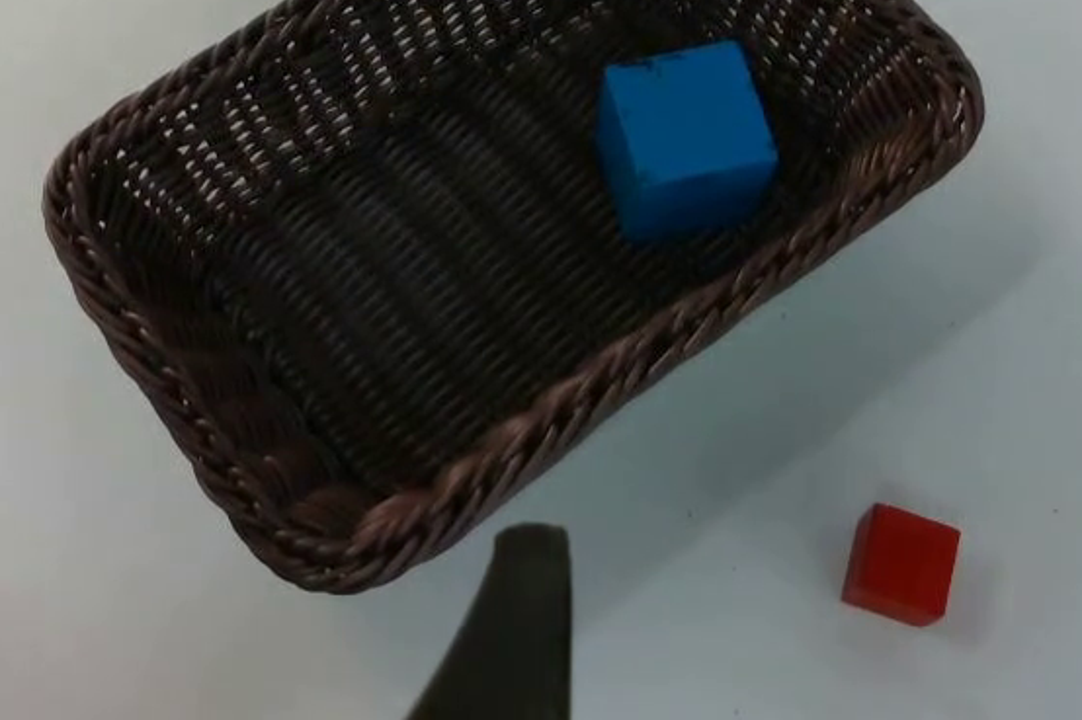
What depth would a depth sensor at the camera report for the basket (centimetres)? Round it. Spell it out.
Forty-six centimetres.

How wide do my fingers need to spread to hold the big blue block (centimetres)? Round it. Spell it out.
Six centimetres.

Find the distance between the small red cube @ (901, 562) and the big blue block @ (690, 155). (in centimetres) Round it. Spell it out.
Fifteen centimetres.

